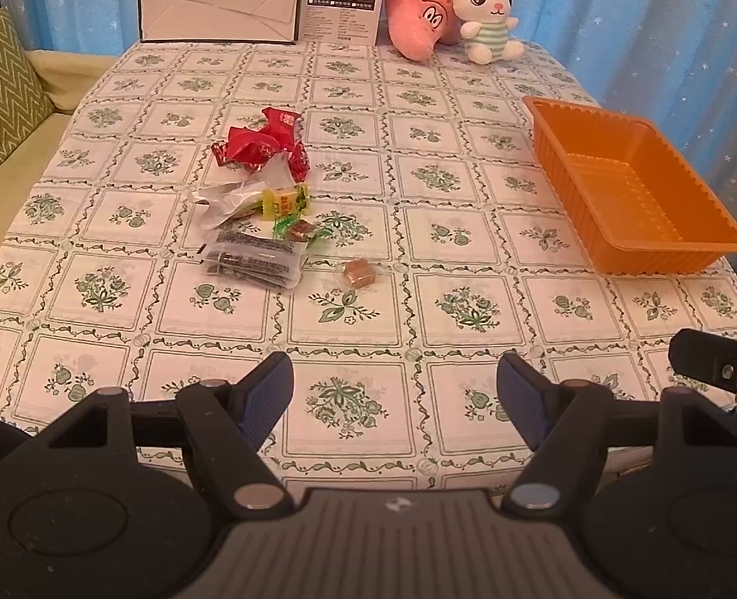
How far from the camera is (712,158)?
1023mm

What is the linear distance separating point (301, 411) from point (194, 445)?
238 mm

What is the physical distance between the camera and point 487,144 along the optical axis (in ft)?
1.81

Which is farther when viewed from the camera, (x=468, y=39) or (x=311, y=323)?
(x=468, y=39)

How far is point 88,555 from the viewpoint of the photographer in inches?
1.85

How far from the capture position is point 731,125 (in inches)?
36.57

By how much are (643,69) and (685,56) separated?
0.379 ft

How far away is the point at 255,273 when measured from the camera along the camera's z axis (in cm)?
36.3

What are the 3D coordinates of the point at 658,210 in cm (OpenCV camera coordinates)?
(37.2, -10.7, 51.6)

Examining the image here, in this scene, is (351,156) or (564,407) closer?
(564,407)

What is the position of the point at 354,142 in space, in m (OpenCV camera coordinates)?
(-0.017, -0.178, 0.518)

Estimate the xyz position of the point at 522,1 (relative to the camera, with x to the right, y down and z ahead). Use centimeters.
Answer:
(31.9, -62.0, 80.9)

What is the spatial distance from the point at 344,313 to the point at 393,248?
87mm

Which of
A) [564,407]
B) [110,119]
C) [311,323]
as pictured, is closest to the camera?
[564,407]

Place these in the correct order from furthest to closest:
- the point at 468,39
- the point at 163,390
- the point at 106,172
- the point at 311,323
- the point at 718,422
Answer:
the point at 468,39
the point at 106,172
the point at 311,323
the point at 163,390
the point at 718,422

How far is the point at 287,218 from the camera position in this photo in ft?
1.33

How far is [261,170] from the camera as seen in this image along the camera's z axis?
415mm

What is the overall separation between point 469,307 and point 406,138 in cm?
25.1

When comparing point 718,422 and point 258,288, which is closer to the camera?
point 718,422

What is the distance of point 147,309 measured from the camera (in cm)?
34.2

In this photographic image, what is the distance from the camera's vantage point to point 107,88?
0.54m

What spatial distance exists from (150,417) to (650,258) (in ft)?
1.46

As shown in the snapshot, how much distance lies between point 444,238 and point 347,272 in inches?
4.22
